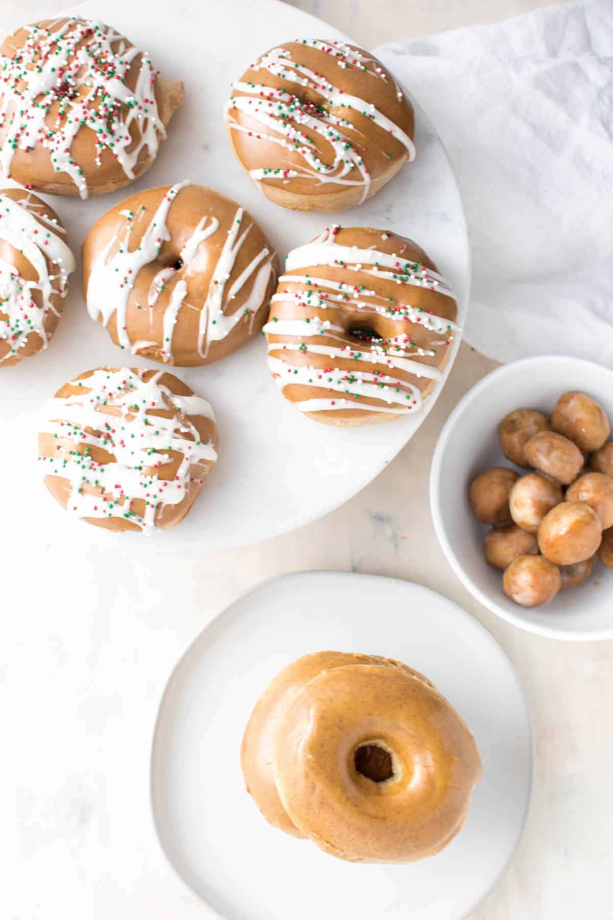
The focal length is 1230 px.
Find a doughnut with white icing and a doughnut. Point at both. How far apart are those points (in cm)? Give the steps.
Doughnut with white icing: pixel (360, 326), depth ≈ 53.8 cm
Doughnut: pixel (359, 759), depth ≈ 51.5 cm
Offset in the image plane ≈ 18.3 cm
Depth offset = 53.8 - 51.5 = 2.3 cm
Distance = sqrt(offset in the image plane^2 + depth offset^2) = sqrt(18.3^2 + 2.3^2) = 18.4 cm
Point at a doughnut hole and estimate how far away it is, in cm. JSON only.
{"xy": [533, 501], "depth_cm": 54.3}
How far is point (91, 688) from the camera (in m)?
0.61
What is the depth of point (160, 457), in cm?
53.2
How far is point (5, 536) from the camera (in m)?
0.62
